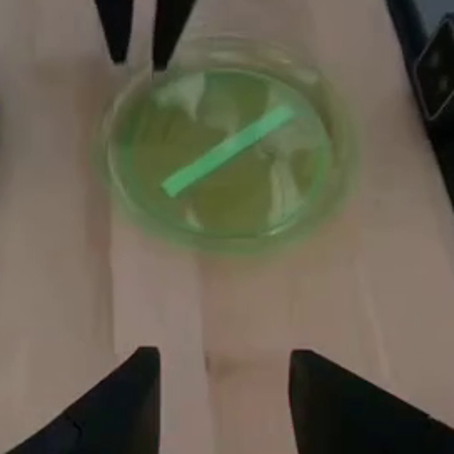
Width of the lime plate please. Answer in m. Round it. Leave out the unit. 0.15
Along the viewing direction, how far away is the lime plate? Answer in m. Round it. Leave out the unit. 0.33
